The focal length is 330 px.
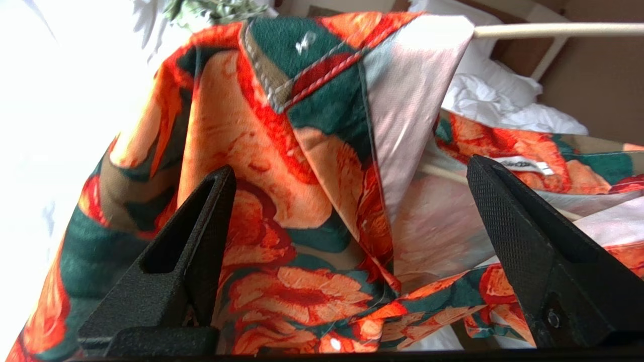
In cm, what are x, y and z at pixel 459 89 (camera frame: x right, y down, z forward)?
(69.5, -47.4, 160.6)

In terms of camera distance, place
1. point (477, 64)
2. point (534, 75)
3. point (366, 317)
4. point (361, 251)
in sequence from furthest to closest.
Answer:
point (534, 75) > point (477, 64) > point (366, 317) > point (361, 251)

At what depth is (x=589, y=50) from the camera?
204.4 cm

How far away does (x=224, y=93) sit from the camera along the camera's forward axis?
110 mm

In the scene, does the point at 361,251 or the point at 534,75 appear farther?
the point at 534,75

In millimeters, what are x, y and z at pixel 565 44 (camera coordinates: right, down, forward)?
(1664, -947, 2164)

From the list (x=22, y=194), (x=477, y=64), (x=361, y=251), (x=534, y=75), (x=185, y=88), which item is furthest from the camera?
(x=534, y=75)

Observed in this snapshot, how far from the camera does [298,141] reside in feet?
0.402

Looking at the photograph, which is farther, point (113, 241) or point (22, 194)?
point (22, 194)

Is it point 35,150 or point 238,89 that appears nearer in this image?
point 238,89

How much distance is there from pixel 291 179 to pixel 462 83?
5.705 ft

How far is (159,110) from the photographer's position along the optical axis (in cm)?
10.8

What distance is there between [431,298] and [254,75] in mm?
188

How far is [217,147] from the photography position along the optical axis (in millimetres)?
120

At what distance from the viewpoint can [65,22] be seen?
750 mm

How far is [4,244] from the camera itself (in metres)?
0.598

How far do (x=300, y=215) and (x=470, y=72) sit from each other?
6.401 feet

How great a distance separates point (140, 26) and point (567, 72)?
2539mm

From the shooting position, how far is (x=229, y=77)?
0.358 ft

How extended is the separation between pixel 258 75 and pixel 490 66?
223.2cm

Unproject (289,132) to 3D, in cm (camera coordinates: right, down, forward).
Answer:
(-1.2, -1.9, 12.0)

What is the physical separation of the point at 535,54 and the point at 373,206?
8.733 ft

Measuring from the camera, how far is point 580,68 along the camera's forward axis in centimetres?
208.2
